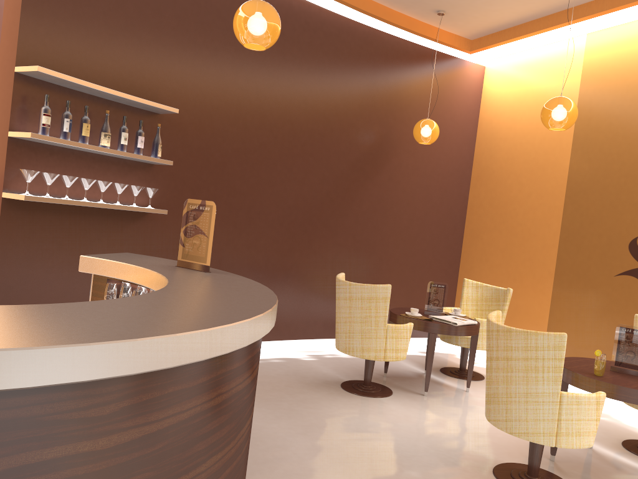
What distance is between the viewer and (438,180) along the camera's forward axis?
7226 millimetres

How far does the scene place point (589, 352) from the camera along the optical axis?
573 centimetres

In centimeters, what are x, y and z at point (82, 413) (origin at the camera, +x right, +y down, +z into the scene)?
(-62, 46, 145)

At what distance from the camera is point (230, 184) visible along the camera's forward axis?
18.1ft

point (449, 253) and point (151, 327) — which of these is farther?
point (449, 253)

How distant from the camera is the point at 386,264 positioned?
693 centimetres

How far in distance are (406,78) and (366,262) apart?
2322mm

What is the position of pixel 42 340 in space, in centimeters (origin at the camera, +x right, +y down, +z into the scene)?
(-69, 25, 137)

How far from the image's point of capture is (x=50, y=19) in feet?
13.0

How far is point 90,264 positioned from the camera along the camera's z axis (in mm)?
3296

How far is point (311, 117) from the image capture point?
6115 mm

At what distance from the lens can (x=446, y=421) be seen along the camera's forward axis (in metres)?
4.44

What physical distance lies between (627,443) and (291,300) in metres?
3.43

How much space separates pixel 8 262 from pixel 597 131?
5678 millimetres

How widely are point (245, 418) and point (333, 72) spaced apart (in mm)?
4795

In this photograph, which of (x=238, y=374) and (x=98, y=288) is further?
(x=98, y=288)

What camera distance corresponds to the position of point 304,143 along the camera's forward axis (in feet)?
20.0

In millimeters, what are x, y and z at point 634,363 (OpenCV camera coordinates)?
(2176, 853, 3809)

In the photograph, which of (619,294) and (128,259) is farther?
(619,294)

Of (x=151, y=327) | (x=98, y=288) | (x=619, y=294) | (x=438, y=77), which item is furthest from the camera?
(x=438, y=77)

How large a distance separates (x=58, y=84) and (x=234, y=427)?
10.3 feet

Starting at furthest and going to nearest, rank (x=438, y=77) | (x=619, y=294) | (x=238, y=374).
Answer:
(x=438, y=77) > (x=619, y=294) > (x=238, y=374)

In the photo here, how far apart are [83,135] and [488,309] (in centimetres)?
449
